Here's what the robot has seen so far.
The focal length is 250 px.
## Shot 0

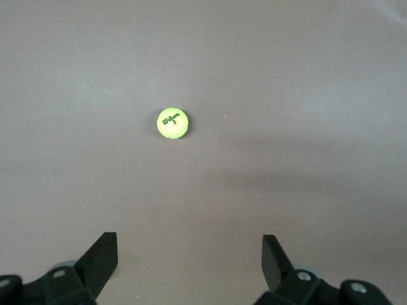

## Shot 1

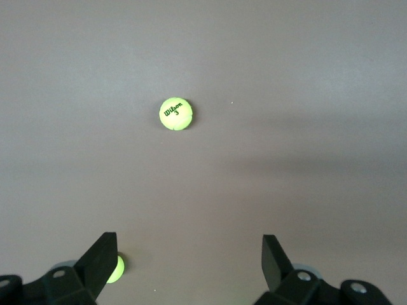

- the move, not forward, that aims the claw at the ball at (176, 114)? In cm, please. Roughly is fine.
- left 5 centimetres; up 11 centimetres
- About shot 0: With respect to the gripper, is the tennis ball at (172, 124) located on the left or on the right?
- left
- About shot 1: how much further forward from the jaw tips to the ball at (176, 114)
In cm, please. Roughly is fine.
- 34 centimetres
